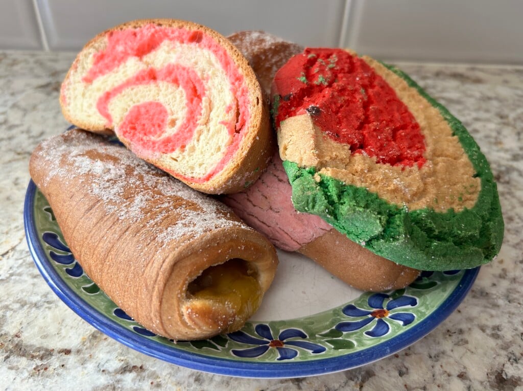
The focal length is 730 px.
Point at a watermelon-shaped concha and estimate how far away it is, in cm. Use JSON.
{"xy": [385, 161], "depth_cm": 37.2}
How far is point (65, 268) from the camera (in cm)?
37.3
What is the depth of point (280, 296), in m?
0.383
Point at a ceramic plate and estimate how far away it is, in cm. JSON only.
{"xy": [281, 323], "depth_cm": 36.9}
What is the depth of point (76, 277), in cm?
36.9
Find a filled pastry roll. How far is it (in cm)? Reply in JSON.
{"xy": [153, 238], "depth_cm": 35.1}
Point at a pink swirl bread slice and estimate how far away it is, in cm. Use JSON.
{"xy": [174, 101], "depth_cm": 40.5}
